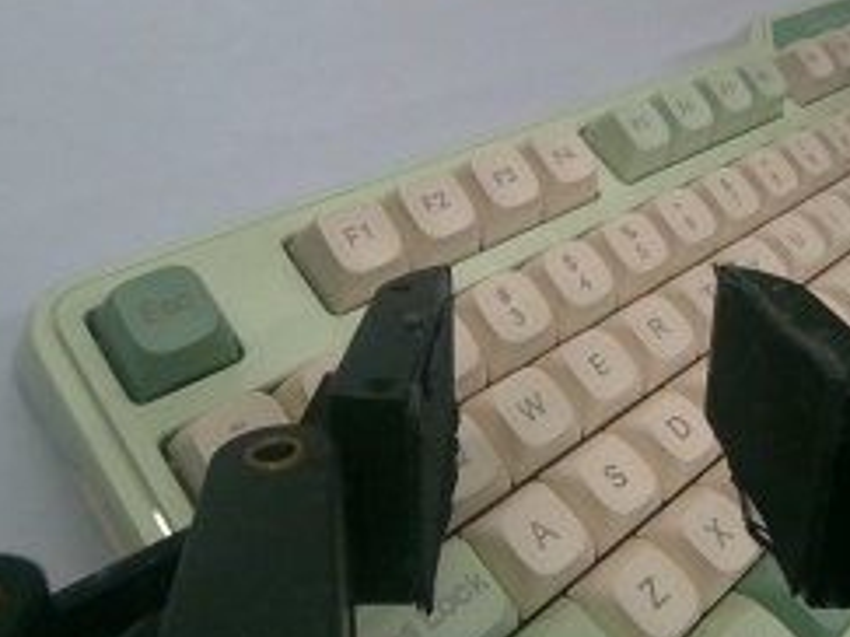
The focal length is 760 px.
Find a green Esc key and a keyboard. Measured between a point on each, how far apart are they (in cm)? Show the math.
Green Esc key: at (159, 327), depth ~ 12.2 cm
Keyboard: at (813, 159), depth ~ 21.1 cm
Difference in the image plane ~ 14.9 cm
Depth difference = 21.1 - 12.2 = 8.9 cm
Total distance = sqrt(difference in the image plane**2 + depth difference**2) = sqrt(14.9**2 + 8.9**2) = 17.4 cm
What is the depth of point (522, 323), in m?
0.148
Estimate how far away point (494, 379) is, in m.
0.146
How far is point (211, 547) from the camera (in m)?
0.061
